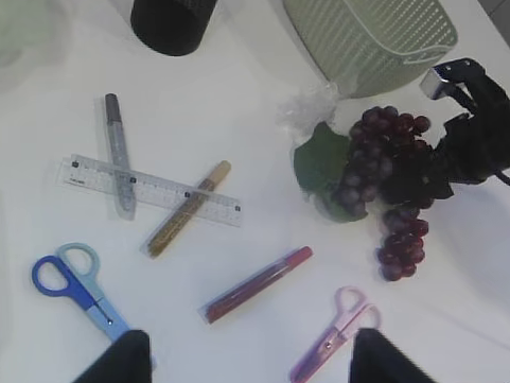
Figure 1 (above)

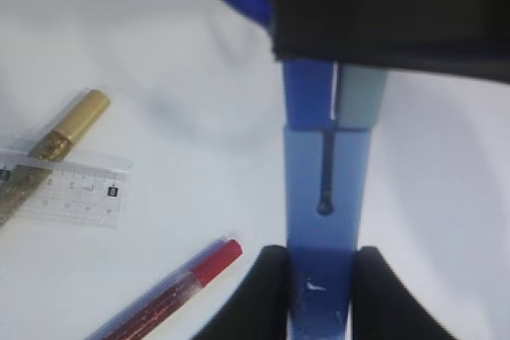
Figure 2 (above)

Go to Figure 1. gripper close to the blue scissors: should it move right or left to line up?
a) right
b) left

b

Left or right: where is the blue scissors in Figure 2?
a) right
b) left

a

